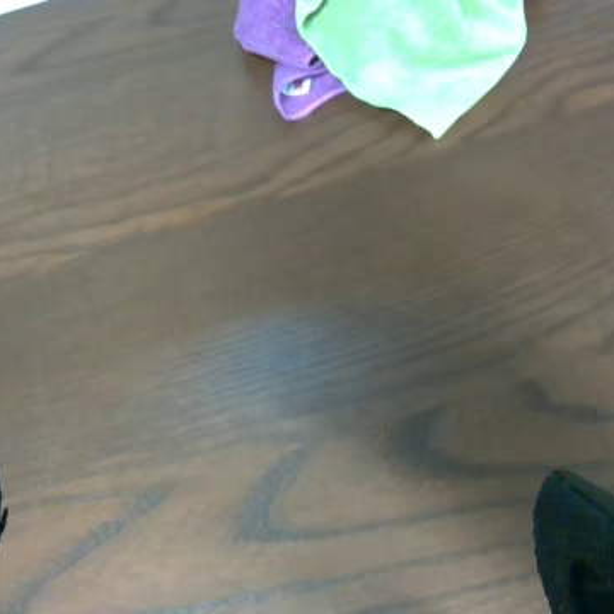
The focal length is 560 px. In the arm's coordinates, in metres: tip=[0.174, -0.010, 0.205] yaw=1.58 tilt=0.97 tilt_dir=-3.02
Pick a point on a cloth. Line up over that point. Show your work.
Cloth: pixel (418, 53)
Where the gripper would land: (337, 586)
Offset right in the picture ≈ 0.086 m
Offset up in the picture ≈ 0.359 m
Picture right, in the arm's axes = (cos(yaw), sin(yaw)) = (cos(1.58), sin(1.58)) = (-0.009, 1.000)
Picture up, in the arm's axes = (-sin(yaw), cos(yaw)) = (-1.000, -0.009)
Move = offset right × picture right + offset up × picture up = 0.086 × (-0.009, 1.000) + 0.359 × (-1.000, -0.009) = (-0.360, 0.083) m
Target = tip + move = (0.174, -0.010) + (-0.360, 0.083) = (-0.186, 0.073) m
Distance to move = √((-0.360)² + 0.083²) = 0.369 m
Lined up already (within 0.02 m)? 0.369 ≥ 0.02, so no
